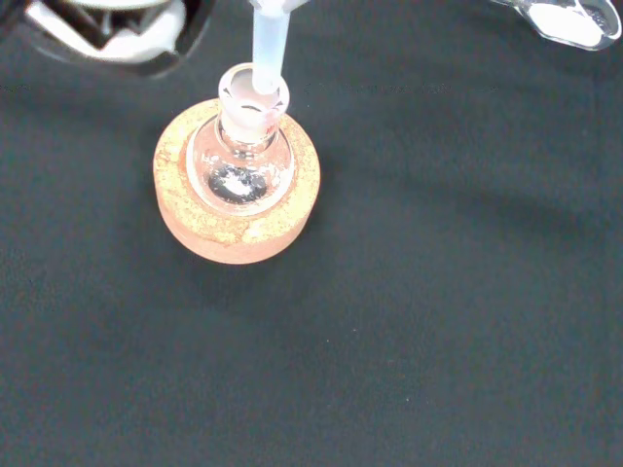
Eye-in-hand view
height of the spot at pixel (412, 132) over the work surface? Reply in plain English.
Its height is 0.0 cm.
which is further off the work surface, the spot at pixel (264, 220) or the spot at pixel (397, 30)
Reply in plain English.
The spot at pixel (264, 220) is higher.
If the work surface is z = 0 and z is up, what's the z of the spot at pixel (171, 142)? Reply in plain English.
It's 2.9 cm up.
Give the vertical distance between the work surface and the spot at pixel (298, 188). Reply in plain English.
Its height is 3.0 cm.
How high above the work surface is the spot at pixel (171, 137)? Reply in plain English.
It's 2.8 cm up.
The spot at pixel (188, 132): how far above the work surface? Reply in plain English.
Its height is 3.0 cm.
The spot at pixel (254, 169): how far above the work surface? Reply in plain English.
It's 4.7 cm up.
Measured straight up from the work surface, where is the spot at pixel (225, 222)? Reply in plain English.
It's 2.9 cm up.
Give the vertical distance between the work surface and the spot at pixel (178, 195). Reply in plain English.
Its height is 3.0 cm.
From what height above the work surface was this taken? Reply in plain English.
The camera is at 28.4 cm.
